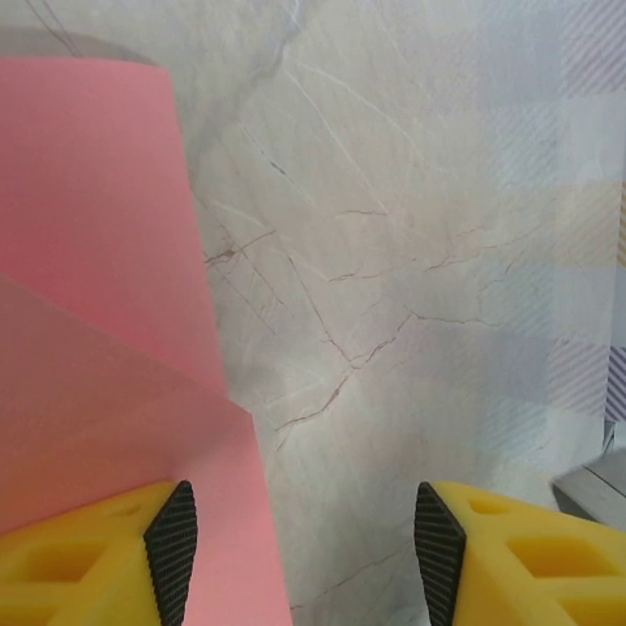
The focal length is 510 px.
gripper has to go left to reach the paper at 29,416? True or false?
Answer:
True.
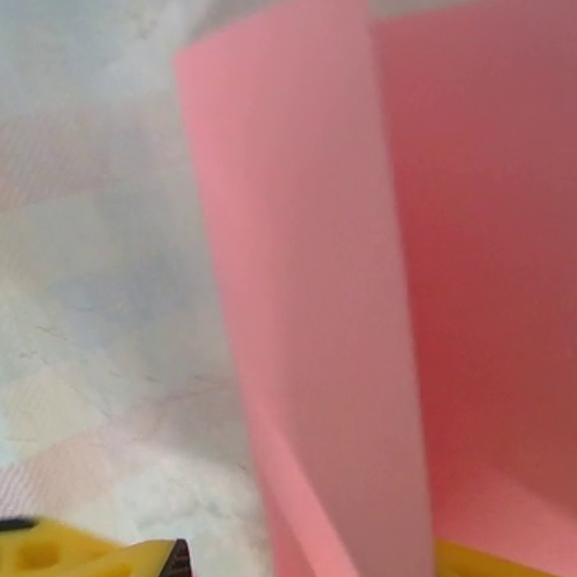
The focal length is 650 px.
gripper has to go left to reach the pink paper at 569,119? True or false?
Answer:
False.
